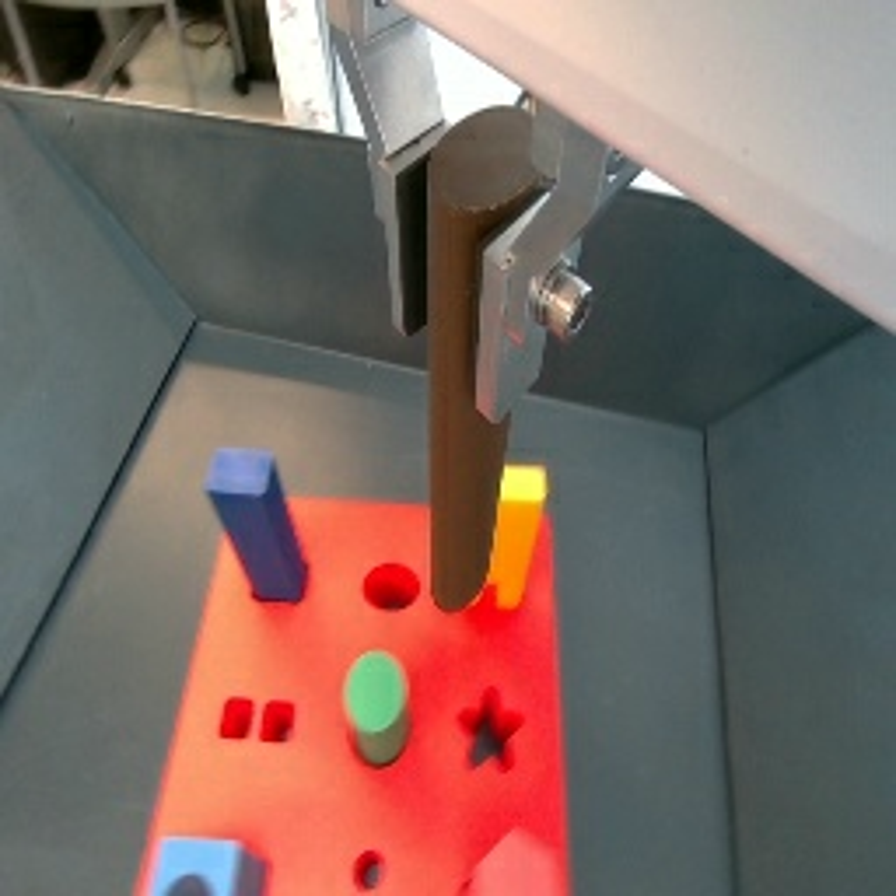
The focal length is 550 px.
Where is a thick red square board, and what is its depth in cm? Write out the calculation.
Location: (306, 803)
Edges: (183, 698), (558, 698)
Size in pixels = 558 - 183 = 375 px
Real size ~ 23.0 cm
Depth = focal length * real size / size in pixels = 550 * 23.0 / 375 = 33.7 cm
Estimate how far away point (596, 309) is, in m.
0.45
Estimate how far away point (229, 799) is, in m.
0.31
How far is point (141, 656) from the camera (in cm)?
39.3
